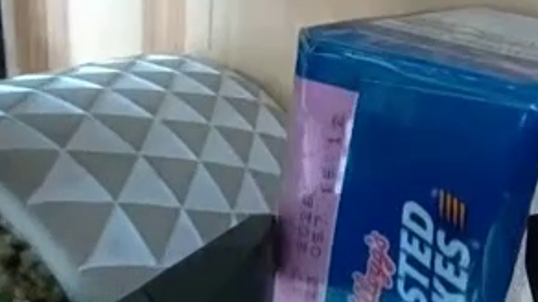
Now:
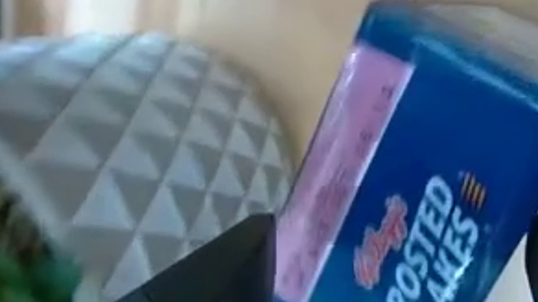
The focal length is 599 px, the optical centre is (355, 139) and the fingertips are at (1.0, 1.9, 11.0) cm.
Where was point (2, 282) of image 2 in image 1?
out of view
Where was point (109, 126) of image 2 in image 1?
[118, 157]
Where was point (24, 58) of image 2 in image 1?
[20, 93]
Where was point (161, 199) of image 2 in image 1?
[182, 228]
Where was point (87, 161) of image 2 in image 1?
[97, 197]
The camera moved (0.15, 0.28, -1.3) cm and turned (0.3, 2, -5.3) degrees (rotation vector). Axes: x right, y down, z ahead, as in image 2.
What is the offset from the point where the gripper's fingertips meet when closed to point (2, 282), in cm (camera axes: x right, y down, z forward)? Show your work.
Same point in image 1: out of view, so can't triangulate
Estimated depth ≈ 13.4 cm
Right of the camera = (x - centre x) * depth / focal length = (2 - 355) * 13.4 / 599 = -7.9 cm
Down from the camera = (y - centre y) * depth / focal length = (282 - 139) * 13.4 / 599 = 3.2 cm
Offset = (right, down, depth) - fingertips = (-7.9, 3.2, 13.4) - (1.0, 1.9, 11.0) = (-8.9, 1.3, 2.4) cm
Between the fingers? no
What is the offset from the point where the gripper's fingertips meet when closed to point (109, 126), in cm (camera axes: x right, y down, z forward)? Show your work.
Same point in image 1: (118, 157)
Lens distortion: small
With the camera's turn undone = (118, 157) rotated by (-0.3, -2, 5.3) degrees = (93, 137)
Shift in x = 93 - 109 = -16 px
Pixels from centre = 93 - 355 = -262 px
Depth = (focal length * move right - pixels from centre * move ahead) / shift = (599 * 0.15 - (-262) * (-1.3)) / (-16) = (89.85 - 340.6) / (-16) = -250.75 / (-16) = 15.7 cm
Right of the camera = (x - centre x) * depth / focal length = (109 - 355) * 15.7 / 599 = -6.4 cm
Down from the camera = (y - centre y) * depth / focal length = (126 - 139) * 15.7 / 599 = -0.3 cm
Offset = (right, down, depth) - fingertips = (-6.4, -0.3, 15.7) - (1.0, 1.9, 11.0) = (-7.4, -2.2, 4.7) cm
Between the fingers? no
